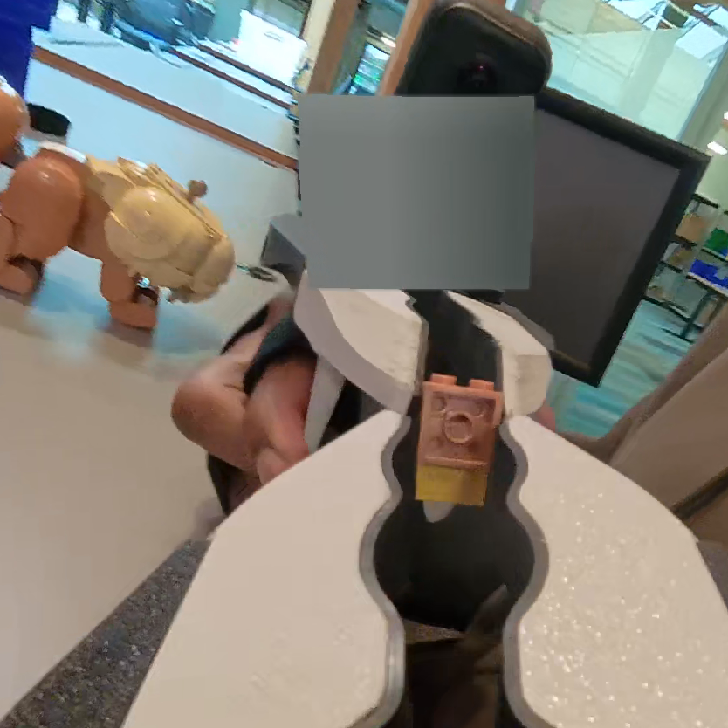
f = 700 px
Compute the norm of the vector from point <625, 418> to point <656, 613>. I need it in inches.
~12.0 in
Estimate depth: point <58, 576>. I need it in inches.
Close to 8.9 in.
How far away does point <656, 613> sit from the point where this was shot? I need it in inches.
The depth is 3.0 in.
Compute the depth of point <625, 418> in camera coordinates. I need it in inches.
The depth is 14.2 in.
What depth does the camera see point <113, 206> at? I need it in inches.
About 16.0 in from the camera.
